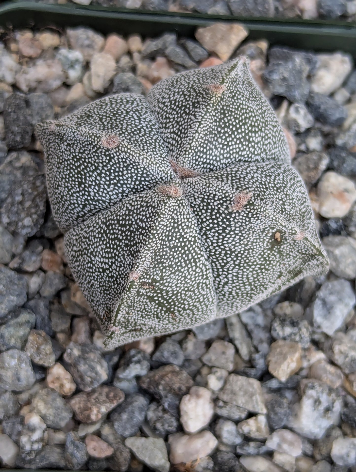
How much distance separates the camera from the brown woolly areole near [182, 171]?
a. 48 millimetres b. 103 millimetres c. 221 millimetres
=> b
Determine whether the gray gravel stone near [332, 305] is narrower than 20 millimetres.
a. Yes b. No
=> a
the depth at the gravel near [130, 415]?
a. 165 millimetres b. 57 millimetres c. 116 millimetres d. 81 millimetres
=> c
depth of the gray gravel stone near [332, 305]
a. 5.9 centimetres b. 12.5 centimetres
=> b
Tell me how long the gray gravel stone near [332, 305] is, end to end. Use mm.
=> 10 millimetres
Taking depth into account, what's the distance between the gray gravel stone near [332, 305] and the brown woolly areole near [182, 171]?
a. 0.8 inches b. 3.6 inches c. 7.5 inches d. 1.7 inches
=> d
